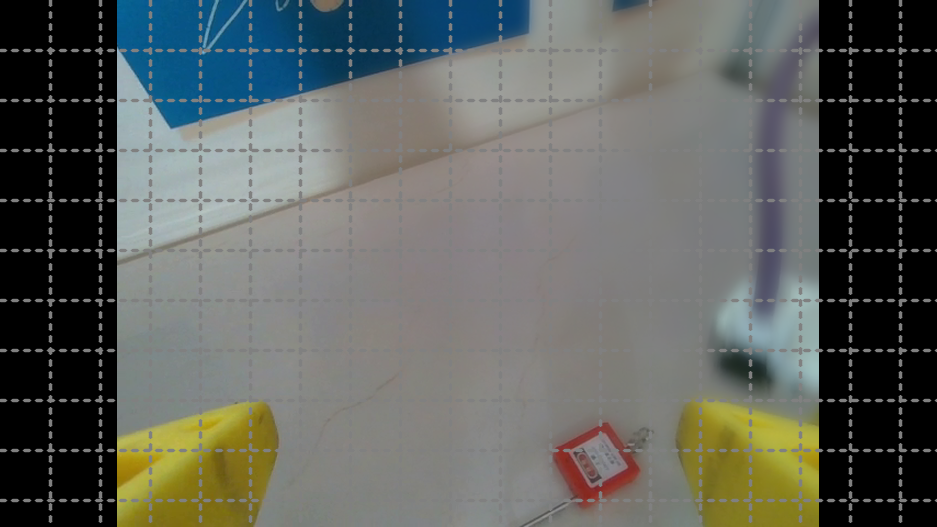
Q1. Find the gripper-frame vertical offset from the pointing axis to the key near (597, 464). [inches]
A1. down: 6.9

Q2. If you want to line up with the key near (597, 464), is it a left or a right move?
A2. right

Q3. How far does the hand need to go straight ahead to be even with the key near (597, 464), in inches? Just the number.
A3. 5.2

